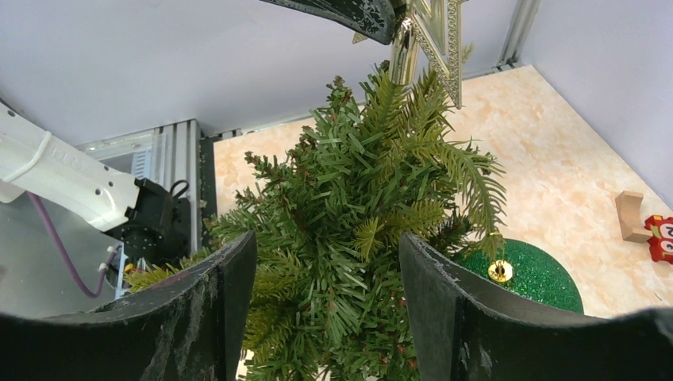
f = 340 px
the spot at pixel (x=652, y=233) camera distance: 49.0 centimeters
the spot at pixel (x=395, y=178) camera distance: 16.6 centimeters
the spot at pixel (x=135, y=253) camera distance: 47.9 centimeters
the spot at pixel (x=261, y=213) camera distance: 24.9 centimeters
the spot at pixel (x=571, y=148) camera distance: 61.0 centimeters
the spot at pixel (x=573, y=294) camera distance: 17.8 centimeters
